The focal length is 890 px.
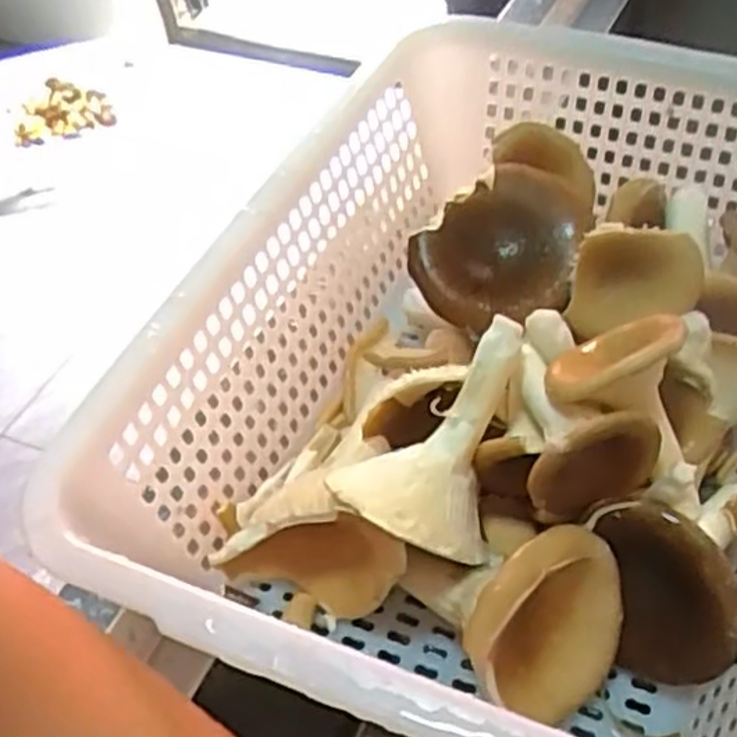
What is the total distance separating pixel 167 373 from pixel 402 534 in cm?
12.7

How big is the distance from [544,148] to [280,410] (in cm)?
20.8

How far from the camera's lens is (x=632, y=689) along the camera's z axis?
373 millimetres

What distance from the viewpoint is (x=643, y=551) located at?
1.142ft

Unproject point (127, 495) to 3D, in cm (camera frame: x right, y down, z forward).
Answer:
(-10.2, 5.5, 38.6)

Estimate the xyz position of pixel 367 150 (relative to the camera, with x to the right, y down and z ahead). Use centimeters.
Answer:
(0.1, -12.0, 51.0)

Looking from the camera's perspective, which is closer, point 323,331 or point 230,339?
point 230,339

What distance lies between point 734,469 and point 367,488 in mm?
195

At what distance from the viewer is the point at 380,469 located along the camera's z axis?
0.381m

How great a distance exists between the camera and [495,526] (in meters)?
0.412

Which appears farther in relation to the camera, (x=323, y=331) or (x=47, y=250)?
(x=47, y=250)

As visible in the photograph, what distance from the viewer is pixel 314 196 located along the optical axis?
477mm

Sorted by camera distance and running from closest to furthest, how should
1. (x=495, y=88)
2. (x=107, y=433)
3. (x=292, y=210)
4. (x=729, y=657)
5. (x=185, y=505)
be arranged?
(x=729, y=657)
(x=107, y=433)
(x=185, y=505)
(x=292, y=210)
(x=495, y=88)

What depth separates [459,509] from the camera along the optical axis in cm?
37.2

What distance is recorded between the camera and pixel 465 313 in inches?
17.11

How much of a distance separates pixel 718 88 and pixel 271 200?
24.5 cm

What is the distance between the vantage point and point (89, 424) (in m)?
0.367

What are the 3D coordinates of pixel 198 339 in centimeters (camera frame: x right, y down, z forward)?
(-7.6, -1.2, 41.4)

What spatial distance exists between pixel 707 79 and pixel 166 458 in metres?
0.342

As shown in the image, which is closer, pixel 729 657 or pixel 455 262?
pixel 729 657

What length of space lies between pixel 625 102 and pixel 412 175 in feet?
0.430

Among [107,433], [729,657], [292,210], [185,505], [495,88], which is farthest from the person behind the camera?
[495,88]

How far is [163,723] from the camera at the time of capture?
295mm
